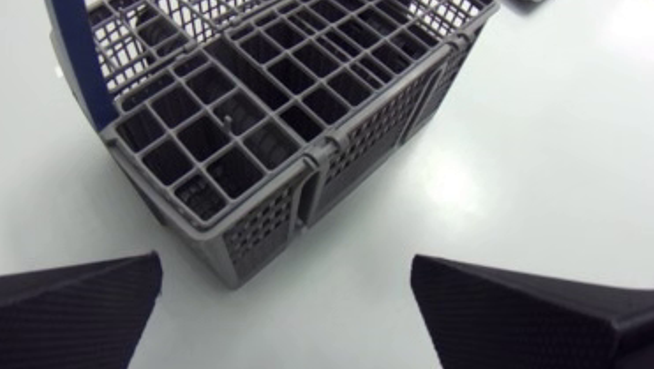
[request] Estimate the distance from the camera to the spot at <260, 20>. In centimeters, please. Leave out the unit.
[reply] 17.7
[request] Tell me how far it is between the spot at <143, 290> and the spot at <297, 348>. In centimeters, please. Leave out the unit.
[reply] 15.6
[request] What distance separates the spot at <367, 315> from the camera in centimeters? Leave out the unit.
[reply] 24.2
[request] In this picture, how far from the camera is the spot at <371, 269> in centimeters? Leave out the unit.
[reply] 25.5
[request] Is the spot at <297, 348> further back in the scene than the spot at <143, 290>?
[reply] Yep.
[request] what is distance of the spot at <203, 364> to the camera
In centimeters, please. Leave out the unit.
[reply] 21.5
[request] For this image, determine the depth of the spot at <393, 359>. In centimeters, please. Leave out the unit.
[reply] 23.1
